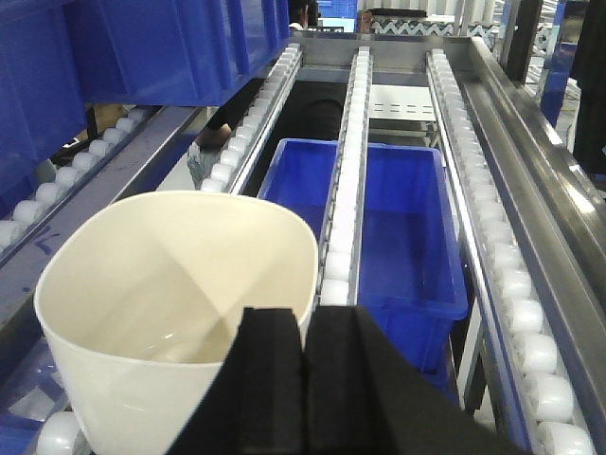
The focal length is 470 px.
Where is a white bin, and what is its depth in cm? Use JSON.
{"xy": [181, 285], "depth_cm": 31.7}
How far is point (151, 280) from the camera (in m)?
0.305
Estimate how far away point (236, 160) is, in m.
0.568
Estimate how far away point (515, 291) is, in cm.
38.9
